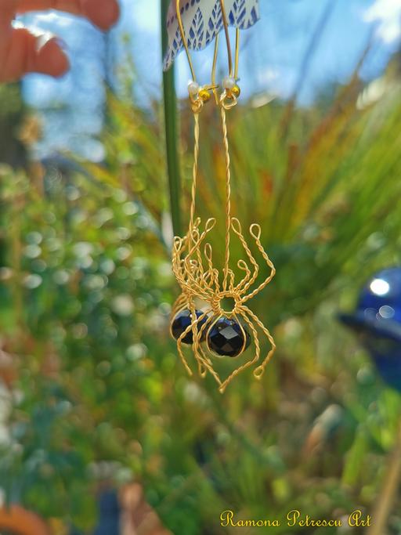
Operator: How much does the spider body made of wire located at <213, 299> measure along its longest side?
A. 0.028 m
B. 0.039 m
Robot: B. 0.039 m
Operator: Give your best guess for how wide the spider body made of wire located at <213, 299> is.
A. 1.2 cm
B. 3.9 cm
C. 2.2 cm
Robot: C. 2.2 cm
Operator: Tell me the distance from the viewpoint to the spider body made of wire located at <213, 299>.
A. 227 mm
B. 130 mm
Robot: A. 227 mm
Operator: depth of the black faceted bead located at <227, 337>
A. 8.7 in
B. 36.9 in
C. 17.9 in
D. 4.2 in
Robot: A. 8.7 in
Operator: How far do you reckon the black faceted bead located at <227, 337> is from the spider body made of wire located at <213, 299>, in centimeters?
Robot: 1.1 cm
